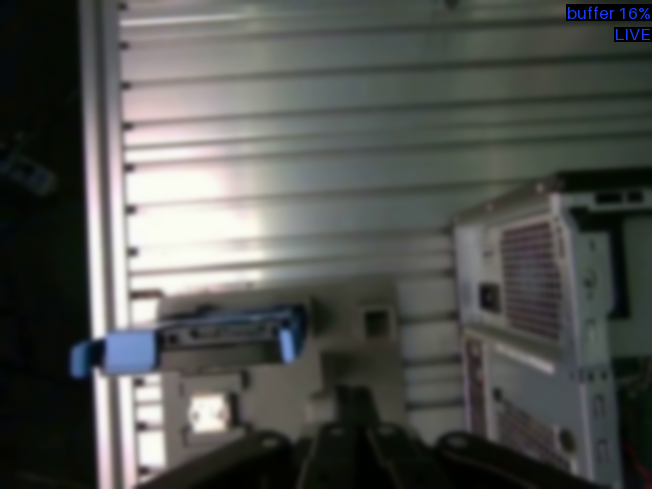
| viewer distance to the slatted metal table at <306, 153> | 38.0cm |
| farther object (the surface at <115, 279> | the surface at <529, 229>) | the surface at <115, 279> |
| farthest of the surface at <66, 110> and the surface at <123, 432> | the surface at <66, 110> |
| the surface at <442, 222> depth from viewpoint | 38.0cm |
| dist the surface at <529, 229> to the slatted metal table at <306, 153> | 20.6cm |
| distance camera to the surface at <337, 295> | 36.9cm |
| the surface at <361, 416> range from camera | 13.1cm |
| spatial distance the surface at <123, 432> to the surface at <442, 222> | 35.2cm |
